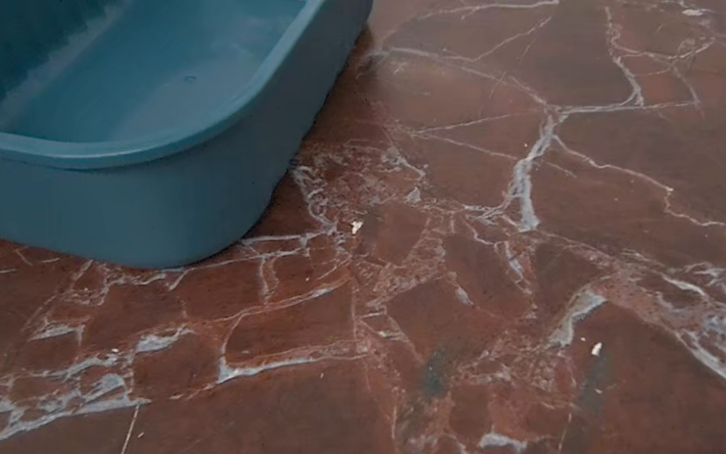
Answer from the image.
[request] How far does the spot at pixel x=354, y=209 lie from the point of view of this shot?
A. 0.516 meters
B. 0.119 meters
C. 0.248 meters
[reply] C
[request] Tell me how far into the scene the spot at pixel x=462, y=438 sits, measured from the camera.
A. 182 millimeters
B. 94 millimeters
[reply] A
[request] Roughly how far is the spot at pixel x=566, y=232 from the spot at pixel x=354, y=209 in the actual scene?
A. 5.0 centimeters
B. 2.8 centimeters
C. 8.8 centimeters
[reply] C
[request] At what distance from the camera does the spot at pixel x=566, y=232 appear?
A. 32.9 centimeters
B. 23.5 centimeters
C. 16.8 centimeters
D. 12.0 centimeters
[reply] B
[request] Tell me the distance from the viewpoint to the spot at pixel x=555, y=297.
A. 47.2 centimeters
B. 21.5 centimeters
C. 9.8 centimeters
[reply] B
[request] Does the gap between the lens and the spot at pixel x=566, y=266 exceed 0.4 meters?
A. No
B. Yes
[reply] A
